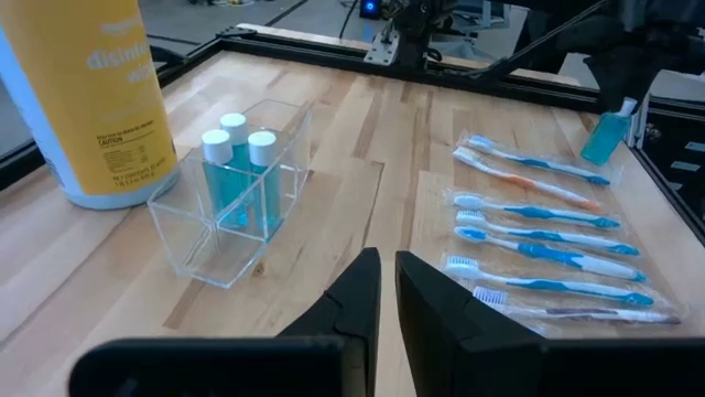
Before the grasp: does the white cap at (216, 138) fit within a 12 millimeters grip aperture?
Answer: no
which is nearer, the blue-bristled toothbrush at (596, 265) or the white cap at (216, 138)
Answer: the white cap
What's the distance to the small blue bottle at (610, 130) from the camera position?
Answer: 477 millimeters
